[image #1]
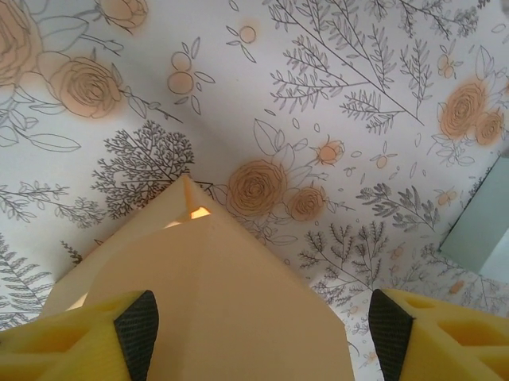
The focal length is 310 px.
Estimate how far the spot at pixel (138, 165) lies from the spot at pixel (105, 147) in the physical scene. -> 1.9 centimetres
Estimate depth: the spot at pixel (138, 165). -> 16.6 centimetres
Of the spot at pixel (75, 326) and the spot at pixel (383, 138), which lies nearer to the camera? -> the spot at pixel (75, 326)
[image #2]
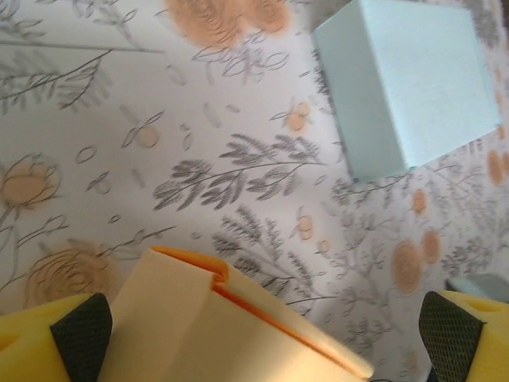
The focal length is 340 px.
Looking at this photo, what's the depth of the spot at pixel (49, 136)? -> 12.4 centimetres
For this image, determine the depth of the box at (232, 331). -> 8.6 centimetres
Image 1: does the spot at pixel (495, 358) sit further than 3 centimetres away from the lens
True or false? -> true
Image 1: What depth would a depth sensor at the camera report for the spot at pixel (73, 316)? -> 7.4 centimetres
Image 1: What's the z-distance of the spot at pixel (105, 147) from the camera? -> 15.6 centimetres
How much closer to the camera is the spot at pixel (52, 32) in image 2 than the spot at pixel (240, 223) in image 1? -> 7.6 centimetres
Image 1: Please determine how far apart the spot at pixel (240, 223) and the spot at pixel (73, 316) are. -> 13.5 centimetres
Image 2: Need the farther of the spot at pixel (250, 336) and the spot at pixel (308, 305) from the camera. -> the spot at pixel (308, 305)
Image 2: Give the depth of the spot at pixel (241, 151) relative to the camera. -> 17.3 centimetres
